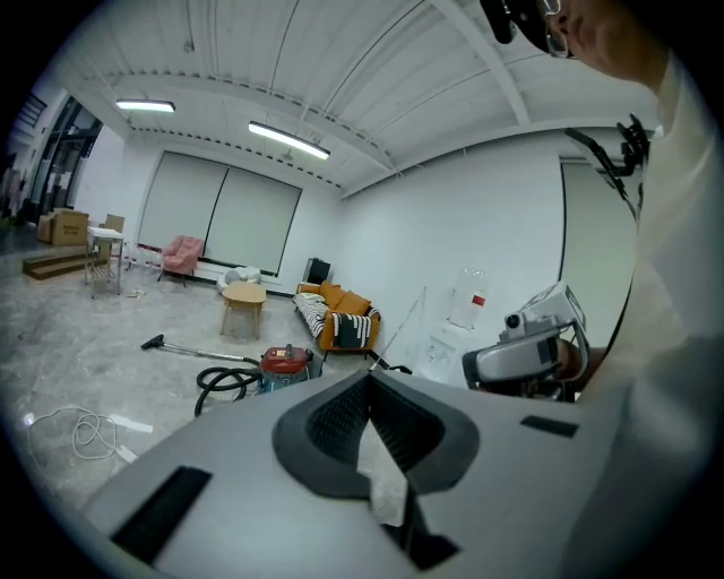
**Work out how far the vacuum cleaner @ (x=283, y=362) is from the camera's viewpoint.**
0.93 m

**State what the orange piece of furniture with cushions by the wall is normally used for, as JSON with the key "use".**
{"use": "sitting"}

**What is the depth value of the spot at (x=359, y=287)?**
2.75 m

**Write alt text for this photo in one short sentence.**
A fisheye view of a bright white room with scattered furniture, a marble-look floor and a person at the right edge.

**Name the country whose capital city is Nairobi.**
Kenya

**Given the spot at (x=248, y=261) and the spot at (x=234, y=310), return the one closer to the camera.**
the spot at (x=234, y=310)

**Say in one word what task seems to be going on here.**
Testing

